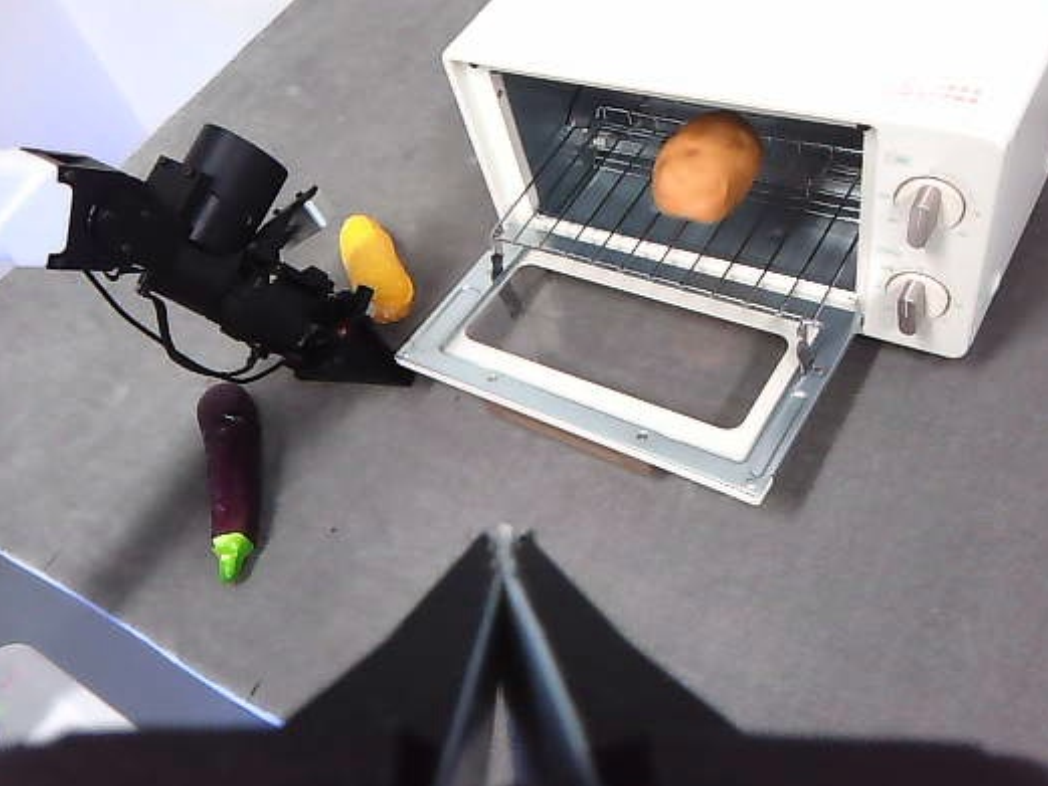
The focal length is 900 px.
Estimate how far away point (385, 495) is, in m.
0.66
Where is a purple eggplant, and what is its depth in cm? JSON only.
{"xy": [230, 473], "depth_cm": 66.4}
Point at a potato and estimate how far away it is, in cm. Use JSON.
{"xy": [711, 167], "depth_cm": 58.6}
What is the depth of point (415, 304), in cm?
77.1
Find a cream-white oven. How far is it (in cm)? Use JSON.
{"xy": [797, 21], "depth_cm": 54.4}
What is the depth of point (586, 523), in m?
0.61
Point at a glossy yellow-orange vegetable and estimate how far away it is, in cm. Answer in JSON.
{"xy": [377, 262], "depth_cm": 76.1}
